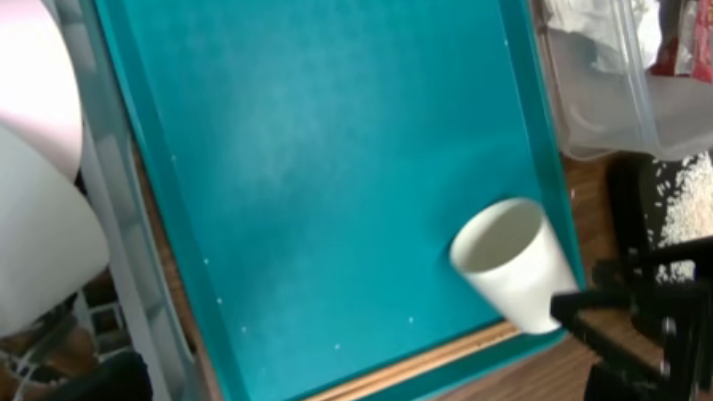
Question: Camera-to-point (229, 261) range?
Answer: 37.2 cm

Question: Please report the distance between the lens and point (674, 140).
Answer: 36.6 cm

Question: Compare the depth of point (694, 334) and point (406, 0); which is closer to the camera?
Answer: Point (694, 334)

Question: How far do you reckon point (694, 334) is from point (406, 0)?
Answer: 29.1 cm

